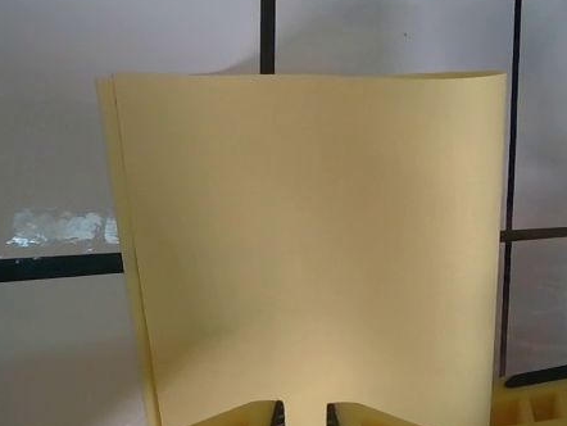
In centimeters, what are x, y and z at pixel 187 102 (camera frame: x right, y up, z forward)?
(-1.9, 2.2, 10.1)

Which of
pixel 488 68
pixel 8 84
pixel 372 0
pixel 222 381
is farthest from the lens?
pixel 488 68

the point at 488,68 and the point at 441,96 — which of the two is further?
the point at 488,68

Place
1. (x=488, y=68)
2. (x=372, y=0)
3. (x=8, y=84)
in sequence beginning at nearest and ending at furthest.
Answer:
(x=8, y=84), (x=372, y=0), (x=488, y=68)

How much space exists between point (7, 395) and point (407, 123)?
8.6cm

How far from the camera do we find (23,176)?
0.291ft

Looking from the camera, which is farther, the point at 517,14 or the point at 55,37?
the point at 517,14

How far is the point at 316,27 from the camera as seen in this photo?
12.3 centimetres

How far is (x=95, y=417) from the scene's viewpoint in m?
0.096

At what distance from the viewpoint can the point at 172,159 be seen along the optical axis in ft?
0.332

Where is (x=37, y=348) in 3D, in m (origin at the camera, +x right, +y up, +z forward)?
(-0.044, -0.024, 0.090)

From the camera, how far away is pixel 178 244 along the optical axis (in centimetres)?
10.3

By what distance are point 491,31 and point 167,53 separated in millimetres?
111

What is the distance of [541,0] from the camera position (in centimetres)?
17.9

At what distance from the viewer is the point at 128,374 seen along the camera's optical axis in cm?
10.0

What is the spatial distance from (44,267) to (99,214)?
13 millimetres

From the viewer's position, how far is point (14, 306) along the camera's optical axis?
0.289 ft

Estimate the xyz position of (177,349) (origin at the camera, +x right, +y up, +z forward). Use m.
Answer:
(-0.022, -0.028, 0.104)

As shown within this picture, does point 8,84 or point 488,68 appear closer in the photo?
point 8,84

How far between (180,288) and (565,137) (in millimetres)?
162

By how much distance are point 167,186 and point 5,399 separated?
1.87 inches

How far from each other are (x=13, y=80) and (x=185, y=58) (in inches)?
1.26

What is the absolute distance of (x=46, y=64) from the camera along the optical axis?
0.297 feet
